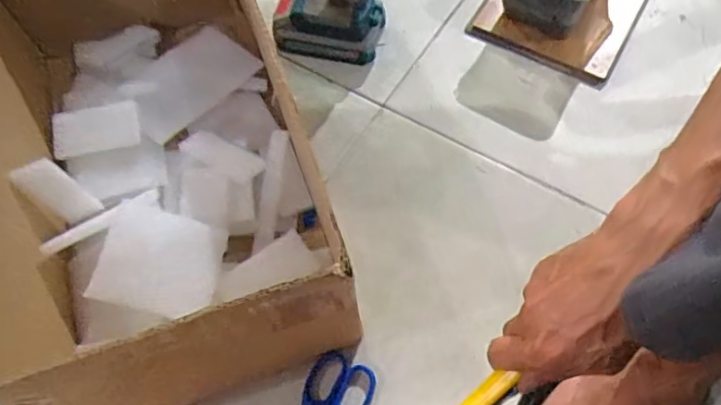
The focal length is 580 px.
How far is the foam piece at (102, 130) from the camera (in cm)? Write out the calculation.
Edges: (52, 139), (140, 123)
True span ≈ 8.1 cm
Span in pixels = √((140 - 52)² + (139 - 123)²) = 89 px
Distance = focal length × true span / span in pixels = 580 × 8.1 / 89 = 52.8 cm
